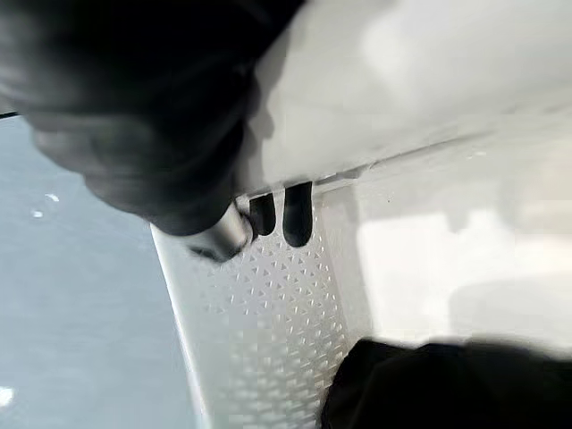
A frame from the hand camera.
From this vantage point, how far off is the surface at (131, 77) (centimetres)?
4.6
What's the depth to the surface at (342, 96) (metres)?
0.063
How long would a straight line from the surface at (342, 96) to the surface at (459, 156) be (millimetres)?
153
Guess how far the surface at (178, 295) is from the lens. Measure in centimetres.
16.5
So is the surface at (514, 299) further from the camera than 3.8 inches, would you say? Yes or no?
Yes
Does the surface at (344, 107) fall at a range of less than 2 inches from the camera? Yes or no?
No
